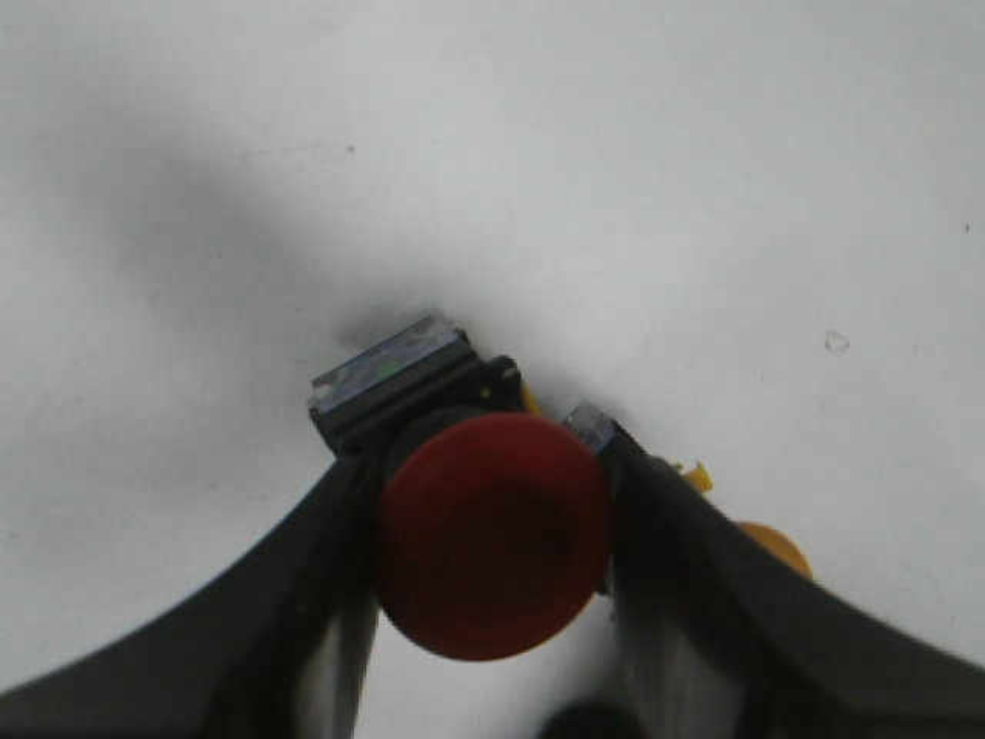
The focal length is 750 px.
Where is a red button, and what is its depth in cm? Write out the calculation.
Location: (494, 524)
Edge pixels: (494, 414), (494, 658)
Span in pixels = 658 − 414 = 244 px
Actual span ≈ 3.6 cm
Depth = focal length × actual span / span in pixels = 750 × 3.6 / 244 = 11.1 cm
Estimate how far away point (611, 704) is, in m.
0.227
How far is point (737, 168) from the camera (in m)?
0.204
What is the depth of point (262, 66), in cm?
16.5
